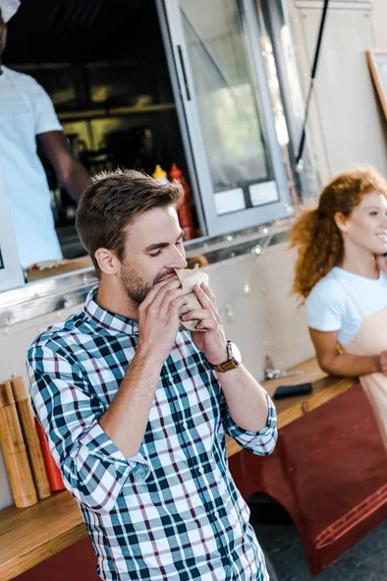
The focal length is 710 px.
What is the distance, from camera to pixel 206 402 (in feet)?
5.67

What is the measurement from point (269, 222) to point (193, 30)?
100cm

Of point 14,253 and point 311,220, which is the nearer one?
point 14,253

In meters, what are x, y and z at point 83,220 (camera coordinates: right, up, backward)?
(-0.27, 0.17, -1.73)

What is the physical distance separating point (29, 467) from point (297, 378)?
1.51 meters

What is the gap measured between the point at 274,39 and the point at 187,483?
2.81 meters

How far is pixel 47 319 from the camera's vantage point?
255 centimetres

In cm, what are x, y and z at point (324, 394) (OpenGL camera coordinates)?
(55, -44, -299)

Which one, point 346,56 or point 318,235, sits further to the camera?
point 346,56

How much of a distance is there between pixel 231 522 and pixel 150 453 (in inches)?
10.0

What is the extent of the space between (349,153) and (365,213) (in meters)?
1.32

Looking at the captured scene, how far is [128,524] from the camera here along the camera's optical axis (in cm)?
157

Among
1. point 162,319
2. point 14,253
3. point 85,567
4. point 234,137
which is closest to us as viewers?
point 162,319

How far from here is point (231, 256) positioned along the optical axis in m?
3.35

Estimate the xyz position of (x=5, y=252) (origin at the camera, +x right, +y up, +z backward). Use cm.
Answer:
(-65, 13, -246)

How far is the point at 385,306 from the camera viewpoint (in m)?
2.93

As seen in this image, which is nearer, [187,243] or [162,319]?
[162,319]

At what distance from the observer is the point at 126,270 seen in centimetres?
168

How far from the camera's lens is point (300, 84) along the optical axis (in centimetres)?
382

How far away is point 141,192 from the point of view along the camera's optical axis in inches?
66.3

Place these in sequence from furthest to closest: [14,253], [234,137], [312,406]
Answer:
[234,137], [312,406], [14,253]

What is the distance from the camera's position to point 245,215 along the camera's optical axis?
351 cm

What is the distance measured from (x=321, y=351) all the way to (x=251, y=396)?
1264 mm
